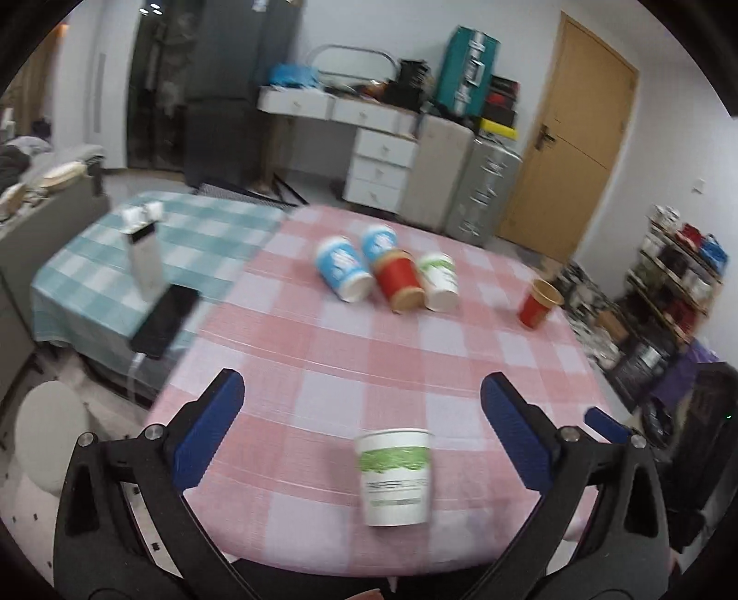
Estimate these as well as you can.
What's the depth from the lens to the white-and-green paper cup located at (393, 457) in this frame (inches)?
~8.0 in

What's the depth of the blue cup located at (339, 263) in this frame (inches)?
~16.8 in

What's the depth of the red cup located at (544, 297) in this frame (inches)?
~17.6 in

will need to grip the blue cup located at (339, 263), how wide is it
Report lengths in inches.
~2.5 in

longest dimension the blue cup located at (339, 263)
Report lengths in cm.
~11.1 cm

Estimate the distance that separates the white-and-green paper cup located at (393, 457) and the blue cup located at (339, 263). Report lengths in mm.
~291 mm

